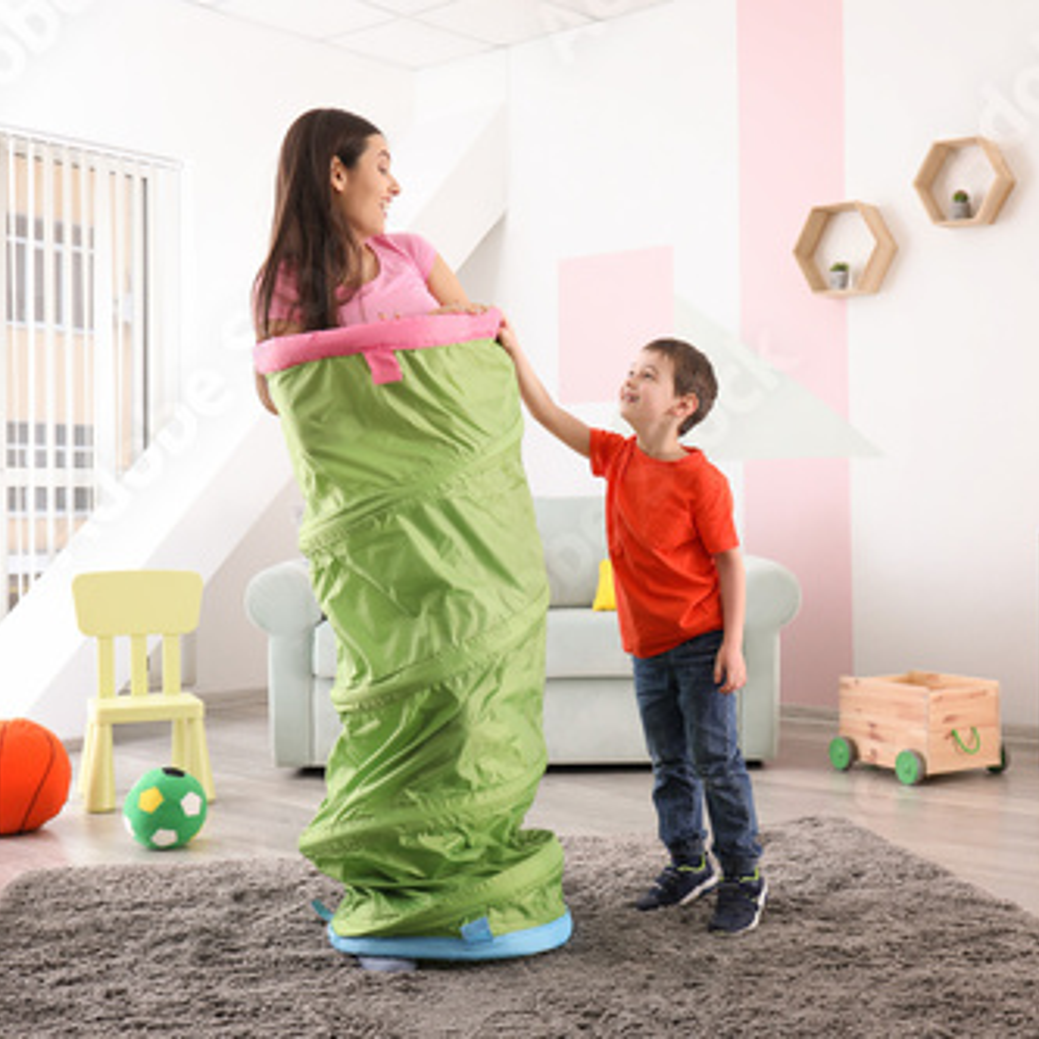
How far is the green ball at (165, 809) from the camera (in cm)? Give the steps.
Opposite edges: (122, 808), (207, 808)
True size ≈ 19.0 cm
Size in pixels = 207 - 122 = 85 px
Focal length ≈ 1400 px
Distance = focal length × true size / size in pixels = 1400 × 19.0 / 85 = 312.9 cm
